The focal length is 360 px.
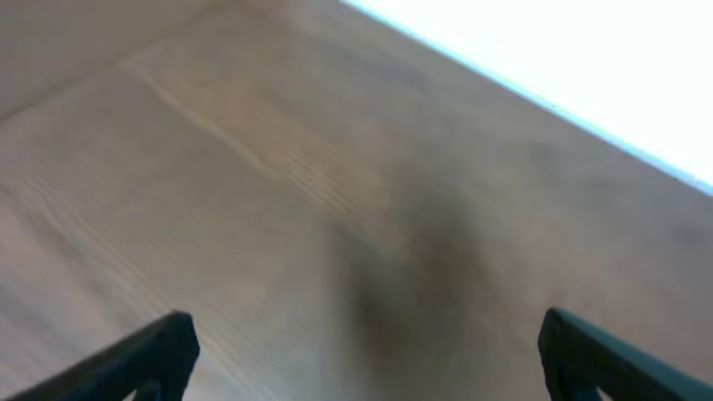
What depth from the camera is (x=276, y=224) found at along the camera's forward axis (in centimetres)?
38.2

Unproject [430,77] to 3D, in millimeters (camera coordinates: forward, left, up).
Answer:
(542, -106, 186)

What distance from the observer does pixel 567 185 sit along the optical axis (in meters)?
0.46

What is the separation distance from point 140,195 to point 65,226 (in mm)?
72

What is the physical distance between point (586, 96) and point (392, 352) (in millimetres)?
429

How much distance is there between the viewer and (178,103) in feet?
1.49

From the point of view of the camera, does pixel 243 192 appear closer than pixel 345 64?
Yes

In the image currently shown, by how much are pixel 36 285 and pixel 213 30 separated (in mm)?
401

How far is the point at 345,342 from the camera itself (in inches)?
12.94

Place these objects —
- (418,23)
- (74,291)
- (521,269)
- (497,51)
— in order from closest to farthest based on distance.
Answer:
(74,291)
(521,269)
(497,51)
(418,23)

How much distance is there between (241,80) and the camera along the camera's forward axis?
0.49m

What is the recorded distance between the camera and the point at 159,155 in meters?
0.41

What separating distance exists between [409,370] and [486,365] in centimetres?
7.3

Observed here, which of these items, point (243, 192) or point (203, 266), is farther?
point (243, 192)

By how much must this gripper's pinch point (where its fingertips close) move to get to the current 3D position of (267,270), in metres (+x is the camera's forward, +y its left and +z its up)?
(0.260, 0.089, -0.034)

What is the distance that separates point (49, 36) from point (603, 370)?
26.71 inches

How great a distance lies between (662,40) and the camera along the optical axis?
405 millimetres

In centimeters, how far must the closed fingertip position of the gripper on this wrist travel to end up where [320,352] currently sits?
25.0

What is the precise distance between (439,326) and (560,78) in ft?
1.26

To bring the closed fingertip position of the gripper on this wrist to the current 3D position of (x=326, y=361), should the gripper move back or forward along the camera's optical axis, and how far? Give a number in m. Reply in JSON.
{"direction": "forward", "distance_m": 0.223}

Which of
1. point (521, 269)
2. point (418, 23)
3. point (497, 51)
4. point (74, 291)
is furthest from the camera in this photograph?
point (418, 23)

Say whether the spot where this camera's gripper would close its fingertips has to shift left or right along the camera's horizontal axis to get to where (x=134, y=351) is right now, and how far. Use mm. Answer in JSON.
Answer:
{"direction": "left", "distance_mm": 44}

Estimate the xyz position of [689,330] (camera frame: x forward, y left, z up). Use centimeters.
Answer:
(37.7, -34.6, -13.6)

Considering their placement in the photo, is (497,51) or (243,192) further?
(497,51)

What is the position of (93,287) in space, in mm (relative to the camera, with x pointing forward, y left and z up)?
(325, 242, -79)

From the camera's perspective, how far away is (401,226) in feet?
1.31

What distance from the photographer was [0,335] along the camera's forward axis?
0.975ft
